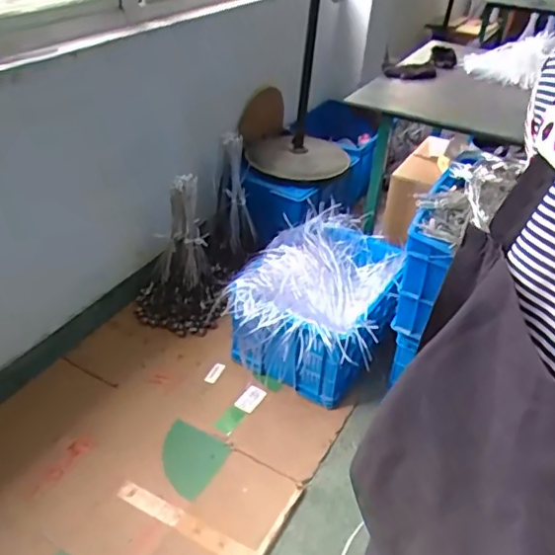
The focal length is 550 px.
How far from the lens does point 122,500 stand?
1427 mm

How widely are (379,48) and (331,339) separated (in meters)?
1.616

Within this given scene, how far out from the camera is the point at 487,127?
1782 millimetres

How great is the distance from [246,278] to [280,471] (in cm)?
54.8

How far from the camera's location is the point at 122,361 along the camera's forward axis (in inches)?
72.50

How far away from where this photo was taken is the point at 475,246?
29.2cm

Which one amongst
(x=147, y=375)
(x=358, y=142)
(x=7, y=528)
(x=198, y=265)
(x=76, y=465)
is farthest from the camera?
(x=358, y=142)

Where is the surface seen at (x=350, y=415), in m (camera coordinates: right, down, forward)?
(0.219, 0.416, 1.668)

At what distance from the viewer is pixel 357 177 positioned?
220.9 cm

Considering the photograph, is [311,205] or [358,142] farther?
[358,142]

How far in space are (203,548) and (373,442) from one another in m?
1.190

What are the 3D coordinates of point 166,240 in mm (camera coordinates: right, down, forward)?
(-401, -134, 1992)

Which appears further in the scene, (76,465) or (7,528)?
(76,465)

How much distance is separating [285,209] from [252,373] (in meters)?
0.633

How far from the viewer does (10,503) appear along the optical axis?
55.55 inches

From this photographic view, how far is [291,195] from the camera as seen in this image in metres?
2.034

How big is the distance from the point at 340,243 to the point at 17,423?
45.91 inches

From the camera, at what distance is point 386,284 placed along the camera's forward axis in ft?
5.414

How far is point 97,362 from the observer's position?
181.3 cm

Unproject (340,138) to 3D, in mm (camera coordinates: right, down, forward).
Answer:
(289, -639, 2542)

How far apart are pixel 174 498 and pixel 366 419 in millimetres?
592

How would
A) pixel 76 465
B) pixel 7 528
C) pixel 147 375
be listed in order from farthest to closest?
pixel 147 375 → pixel 76 465 → pixel 7 528

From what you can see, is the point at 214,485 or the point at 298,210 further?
the point at 298,210
